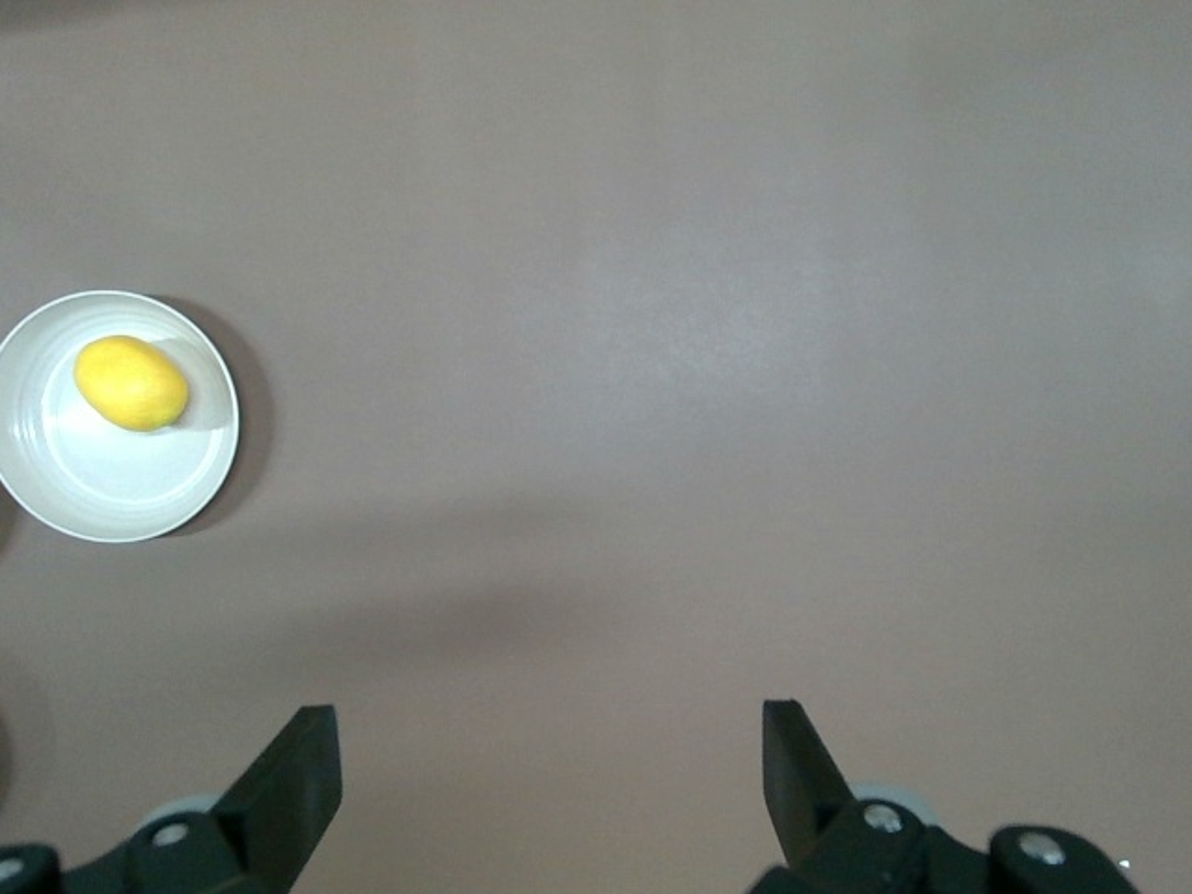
I need to know whether the lemon is narrow enough for fingers that open to 4 cm. Is it? Return a boolean.
false
which way must the beige plate near column 112, row 494 travel sideways to end up centred in the photo?
right
Given the location of the lemon near column 131, row 380, what camera-frame translation (left/right, up/down, forward/back) would bring the beige plate near column 112, row 494 to it? (Unit: cm) Use signs: + is right and down and forward.
(+5.4, -8.7, -5.9)
